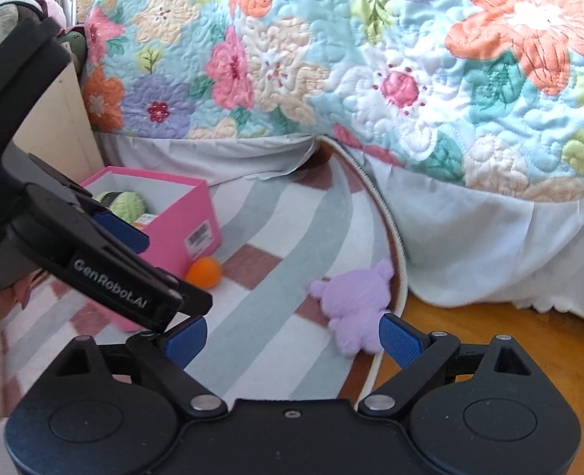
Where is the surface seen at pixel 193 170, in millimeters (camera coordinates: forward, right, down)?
(533, -187, -129)

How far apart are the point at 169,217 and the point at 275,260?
15.5cm

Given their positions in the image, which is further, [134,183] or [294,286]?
[134,183]

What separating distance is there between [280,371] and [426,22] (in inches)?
14.77

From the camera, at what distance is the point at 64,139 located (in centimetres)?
41.3

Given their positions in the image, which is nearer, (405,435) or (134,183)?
(405,435)

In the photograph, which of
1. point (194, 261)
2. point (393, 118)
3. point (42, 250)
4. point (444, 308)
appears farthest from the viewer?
point (194, 261)

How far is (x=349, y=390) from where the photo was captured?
255mm

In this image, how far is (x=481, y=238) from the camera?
0.257 meters

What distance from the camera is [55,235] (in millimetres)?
80

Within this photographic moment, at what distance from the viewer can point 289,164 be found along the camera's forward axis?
0.483 metres

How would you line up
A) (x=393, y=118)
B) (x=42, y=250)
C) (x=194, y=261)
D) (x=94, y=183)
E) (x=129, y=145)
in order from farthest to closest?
1. (x=129, y=145)
2. (x=94, y=183)
3. (x=194, y=261)
4. (x=393, y=118)
5. (x=42, y=250)

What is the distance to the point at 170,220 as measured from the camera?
334 mm

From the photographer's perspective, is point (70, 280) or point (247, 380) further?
point (247, 380)

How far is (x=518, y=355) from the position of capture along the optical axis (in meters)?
0.064

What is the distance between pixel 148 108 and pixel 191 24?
0.186m

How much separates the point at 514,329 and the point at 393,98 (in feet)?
1.022

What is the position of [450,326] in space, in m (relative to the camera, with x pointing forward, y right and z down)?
(0.301, 0.187, 0.104)

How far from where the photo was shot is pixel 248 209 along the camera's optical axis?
0.494m

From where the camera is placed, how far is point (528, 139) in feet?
0.572

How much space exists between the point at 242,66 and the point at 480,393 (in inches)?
17.98

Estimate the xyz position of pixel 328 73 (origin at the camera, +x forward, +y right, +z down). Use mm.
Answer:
(282, 39, -178)

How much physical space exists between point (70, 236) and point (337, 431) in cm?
10.3
